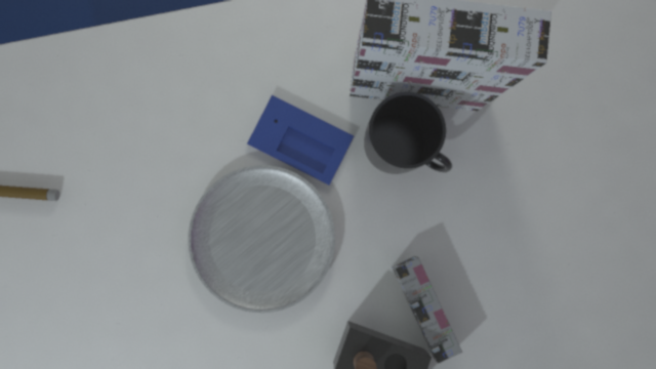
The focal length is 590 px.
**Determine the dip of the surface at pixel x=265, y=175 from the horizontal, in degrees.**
Roughly 21°.

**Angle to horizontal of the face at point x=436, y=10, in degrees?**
Roughly 0°.

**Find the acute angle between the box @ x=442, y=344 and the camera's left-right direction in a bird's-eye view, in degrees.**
Roughly 65°.

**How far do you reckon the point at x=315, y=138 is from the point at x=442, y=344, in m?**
Roughly 0.319m.

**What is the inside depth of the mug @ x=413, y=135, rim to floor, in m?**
Roughly 0.111m.

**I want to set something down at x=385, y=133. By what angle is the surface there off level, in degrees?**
Roughly 0°.

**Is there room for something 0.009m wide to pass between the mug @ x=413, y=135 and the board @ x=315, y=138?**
Yep.

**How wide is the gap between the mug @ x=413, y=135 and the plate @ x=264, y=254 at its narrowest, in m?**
Roughly 0.081m.

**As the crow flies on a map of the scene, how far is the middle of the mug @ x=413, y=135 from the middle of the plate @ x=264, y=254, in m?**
Roughly 0.223m.

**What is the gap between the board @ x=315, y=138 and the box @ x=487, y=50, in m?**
Roughly 0.048m.

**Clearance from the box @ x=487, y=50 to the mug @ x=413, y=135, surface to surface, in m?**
Roughly 0.012m.

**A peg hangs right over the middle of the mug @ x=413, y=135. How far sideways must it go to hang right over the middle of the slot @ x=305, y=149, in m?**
Roughly 0.123m.

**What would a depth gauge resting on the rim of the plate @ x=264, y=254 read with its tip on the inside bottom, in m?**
Roughly 0.011m.

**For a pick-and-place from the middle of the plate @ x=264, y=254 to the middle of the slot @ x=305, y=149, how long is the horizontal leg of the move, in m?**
Roughly 0.133m.

